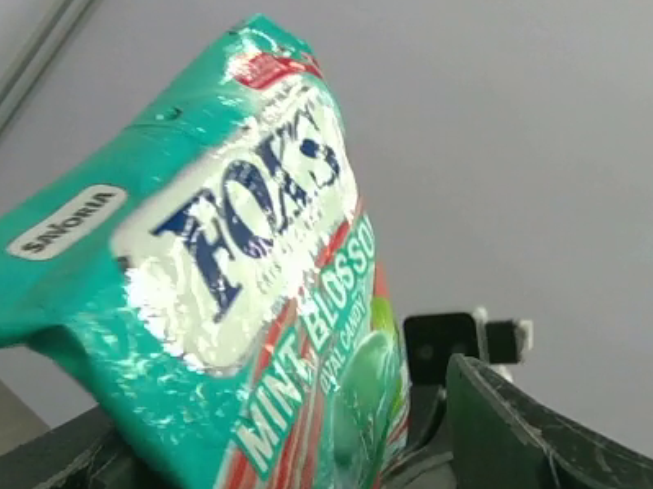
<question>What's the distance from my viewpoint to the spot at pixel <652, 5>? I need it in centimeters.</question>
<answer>66.1 cm</answer>
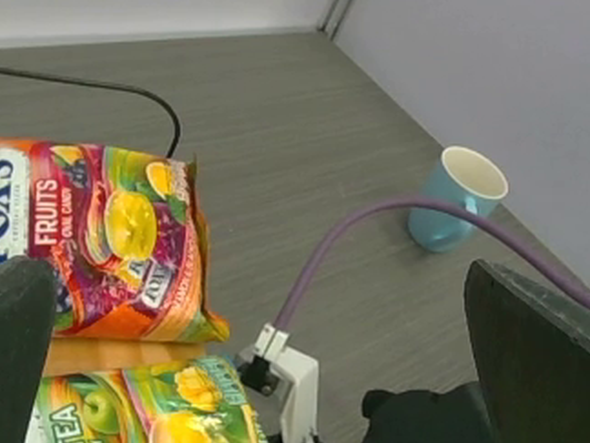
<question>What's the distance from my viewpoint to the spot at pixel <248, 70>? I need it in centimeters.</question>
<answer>95.6 cm</answer>
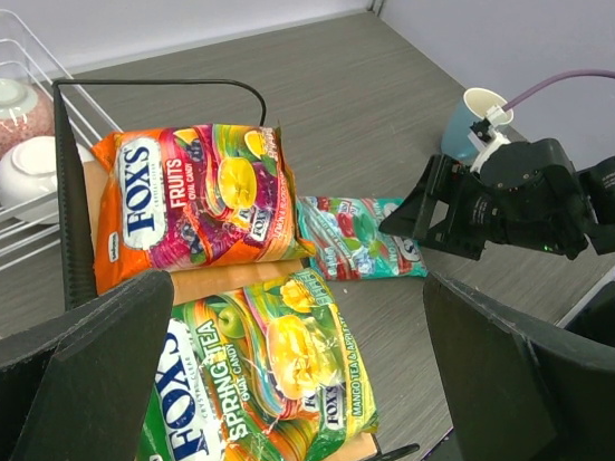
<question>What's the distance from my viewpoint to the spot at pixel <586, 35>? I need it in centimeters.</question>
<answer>70.2 cm</answer>
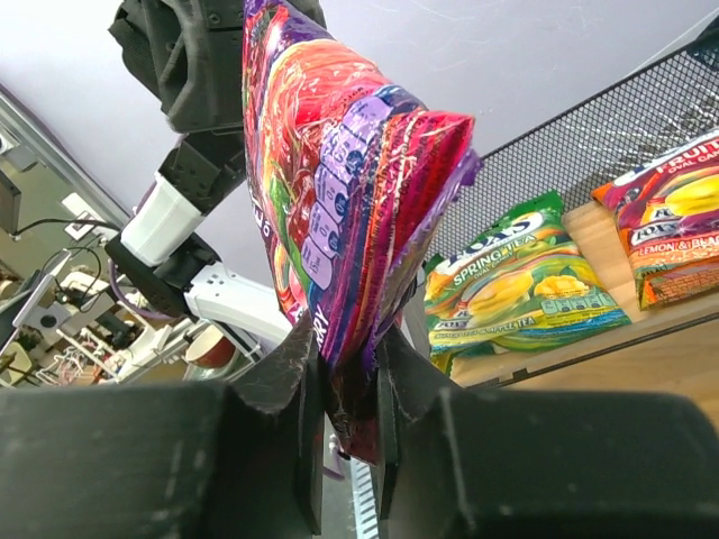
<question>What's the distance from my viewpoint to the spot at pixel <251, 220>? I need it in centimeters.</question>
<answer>77.7 cm</answer>
